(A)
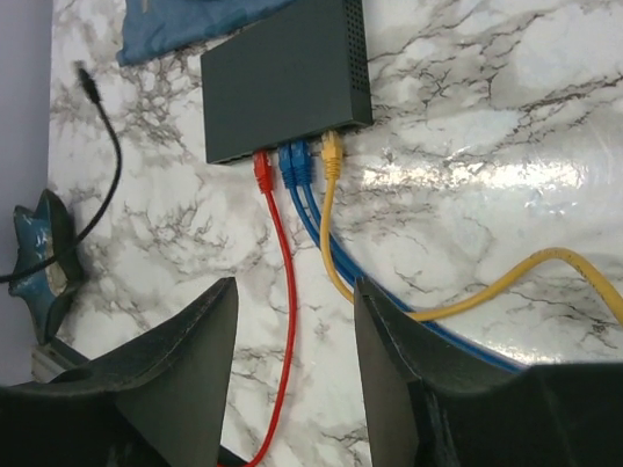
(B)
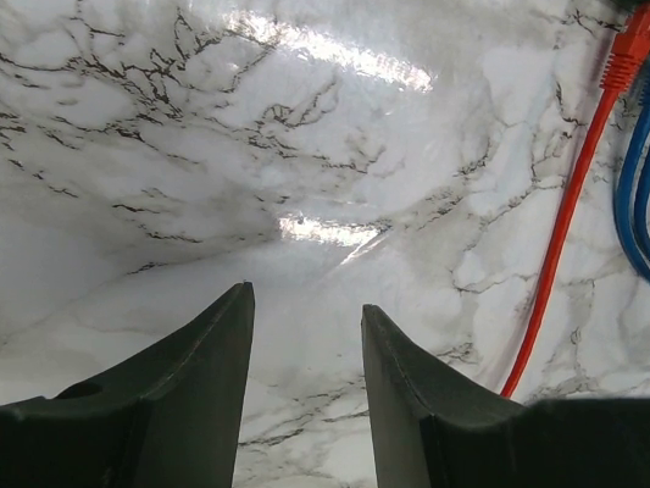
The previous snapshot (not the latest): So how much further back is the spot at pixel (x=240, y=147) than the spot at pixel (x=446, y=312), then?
~3.5 in.
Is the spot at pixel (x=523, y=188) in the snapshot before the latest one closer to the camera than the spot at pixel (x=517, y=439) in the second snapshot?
No.
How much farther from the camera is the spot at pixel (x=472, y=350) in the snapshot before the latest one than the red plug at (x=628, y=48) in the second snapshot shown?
3.1 in.
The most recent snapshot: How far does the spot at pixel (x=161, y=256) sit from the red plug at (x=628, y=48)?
~7.9 in.
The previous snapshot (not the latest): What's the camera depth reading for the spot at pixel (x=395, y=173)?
~12.1 in.
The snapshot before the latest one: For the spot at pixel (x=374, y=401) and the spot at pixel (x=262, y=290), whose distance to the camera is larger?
The spot at pixel (x=262, y=290).
